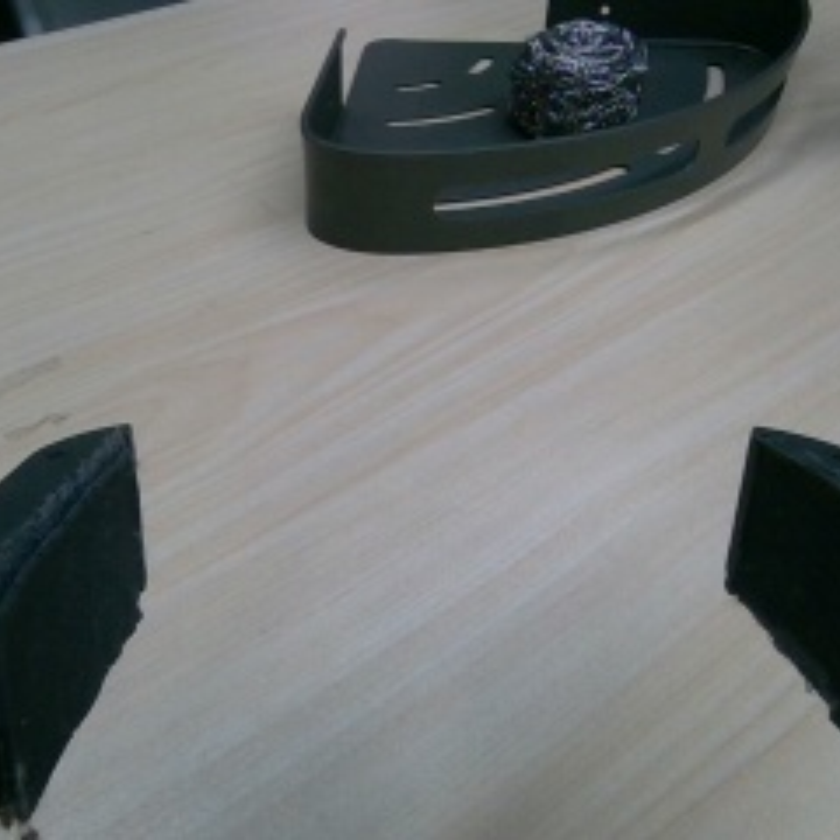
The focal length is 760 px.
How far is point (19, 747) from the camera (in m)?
0.069
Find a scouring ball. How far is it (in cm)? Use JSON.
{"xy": [579, 68], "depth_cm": 32.6}
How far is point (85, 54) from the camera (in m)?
0.436
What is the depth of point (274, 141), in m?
0.355
